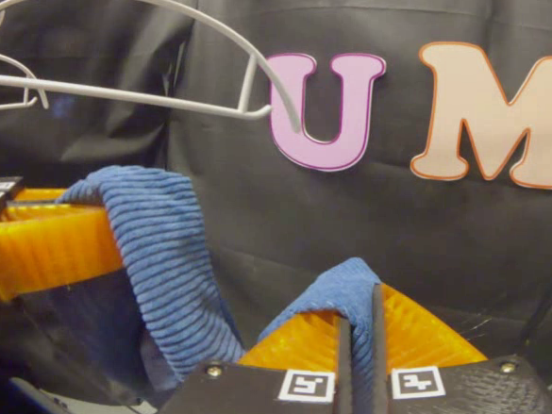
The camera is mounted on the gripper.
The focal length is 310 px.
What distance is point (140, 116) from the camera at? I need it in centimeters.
The camera is 73.5 centimeters from point (140, 116).
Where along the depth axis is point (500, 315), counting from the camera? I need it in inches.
That's 20.0 inches.
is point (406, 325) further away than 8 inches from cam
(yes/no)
no
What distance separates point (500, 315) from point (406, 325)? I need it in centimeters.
Around 65.0 centimeters, point to point.
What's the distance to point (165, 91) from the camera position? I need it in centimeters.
Around 80.6 centimeters.
